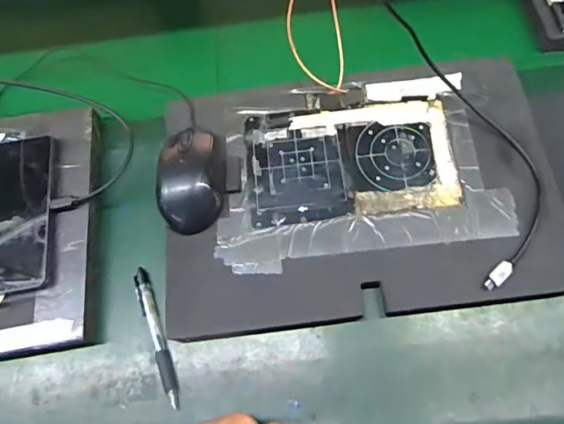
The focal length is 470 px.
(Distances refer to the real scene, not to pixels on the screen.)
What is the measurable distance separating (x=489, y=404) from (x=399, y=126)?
0.27 meters

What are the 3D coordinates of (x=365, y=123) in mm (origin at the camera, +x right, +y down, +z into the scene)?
(89, -95, 490)

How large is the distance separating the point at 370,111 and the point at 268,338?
0.26m

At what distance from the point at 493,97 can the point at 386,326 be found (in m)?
0.26

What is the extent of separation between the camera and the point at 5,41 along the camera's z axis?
0.77 meters

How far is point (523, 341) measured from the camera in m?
0.43

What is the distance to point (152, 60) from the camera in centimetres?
63.9

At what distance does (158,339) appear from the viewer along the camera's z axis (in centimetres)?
45.4

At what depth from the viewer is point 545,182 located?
1.452 feet

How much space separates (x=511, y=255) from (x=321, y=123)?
0.23 meters

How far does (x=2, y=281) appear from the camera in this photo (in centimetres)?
46.0

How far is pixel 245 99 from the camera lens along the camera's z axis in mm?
523

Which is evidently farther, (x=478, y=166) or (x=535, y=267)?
(x=478, y=166)

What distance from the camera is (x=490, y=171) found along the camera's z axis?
1.493ft

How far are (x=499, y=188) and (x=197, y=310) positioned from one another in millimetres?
312

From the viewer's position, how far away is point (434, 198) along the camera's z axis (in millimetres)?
453

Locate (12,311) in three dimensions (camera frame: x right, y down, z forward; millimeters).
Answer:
(-252, 92, 456)

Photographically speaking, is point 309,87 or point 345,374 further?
point 309,87

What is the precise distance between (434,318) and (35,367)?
38.3cm

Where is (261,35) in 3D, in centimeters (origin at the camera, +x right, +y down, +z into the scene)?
(-2.6, -22.5, 58.3)
